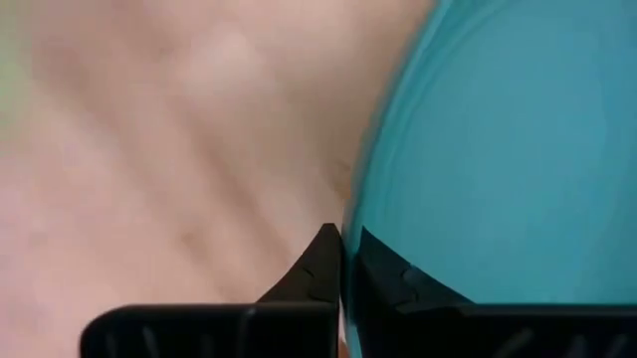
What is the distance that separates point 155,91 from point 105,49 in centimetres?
3.0

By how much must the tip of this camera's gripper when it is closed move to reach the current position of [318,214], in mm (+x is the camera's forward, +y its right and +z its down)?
(83, -9, 1)

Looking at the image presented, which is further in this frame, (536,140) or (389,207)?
(536,140)

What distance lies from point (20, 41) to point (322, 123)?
0.494 feet

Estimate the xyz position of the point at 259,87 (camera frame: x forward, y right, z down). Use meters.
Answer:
(0.170, -0.030, -0.050)

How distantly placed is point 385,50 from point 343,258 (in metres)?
0.130

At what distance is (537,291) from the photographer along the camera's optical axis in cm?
18.3

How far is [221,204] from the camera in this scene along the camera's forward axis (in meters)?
0.183

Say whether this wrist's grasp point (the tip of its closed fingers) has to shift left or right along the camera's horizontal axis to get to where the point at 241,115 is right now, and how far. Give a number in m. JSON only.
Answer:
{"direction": "left", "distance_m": 0.051}

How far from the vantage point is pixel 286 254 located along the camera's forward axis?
196 millimetres

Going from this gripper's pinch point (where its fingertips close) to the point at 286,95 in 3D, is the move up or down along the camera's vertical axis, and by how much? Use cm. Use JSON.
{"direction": "up", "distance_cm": 6.4}

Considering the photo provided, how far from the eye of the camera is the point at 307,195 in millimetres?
188

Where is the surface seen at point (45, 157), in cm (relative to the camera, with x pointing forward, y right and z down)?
(16.5, -14.1, -1.2)

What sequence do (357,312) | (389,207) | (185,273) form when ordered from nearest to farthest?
(357,312)
(389,207)
(185,273)

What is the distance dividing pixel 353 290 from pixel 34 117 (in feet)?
0.588

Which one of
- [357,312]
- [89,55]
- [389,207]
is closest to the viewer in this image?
[357,312]

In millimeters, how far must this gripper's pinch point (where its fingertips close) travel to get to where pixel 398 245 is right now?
40

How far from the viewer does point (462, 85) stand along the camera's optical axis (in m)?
0.145

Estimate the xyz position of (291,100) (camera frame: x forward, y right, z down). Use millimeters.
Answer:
(174, -14, -43)

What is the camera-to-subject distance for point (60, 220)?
0.174m

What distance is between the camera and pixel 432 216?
0.484 ft

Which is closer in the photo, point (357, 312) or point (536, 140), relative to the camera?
point (357, 312)

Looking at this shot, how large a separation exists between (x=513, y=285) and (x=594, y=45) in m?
0.133

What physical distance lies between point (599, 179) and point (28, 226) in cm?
32.0

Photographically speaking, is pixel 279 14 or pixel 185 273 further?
pixel 185 273

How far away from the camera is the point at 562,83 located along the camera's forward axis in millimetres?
164

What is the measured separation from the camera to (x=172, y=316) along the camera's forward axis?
3.4 cm
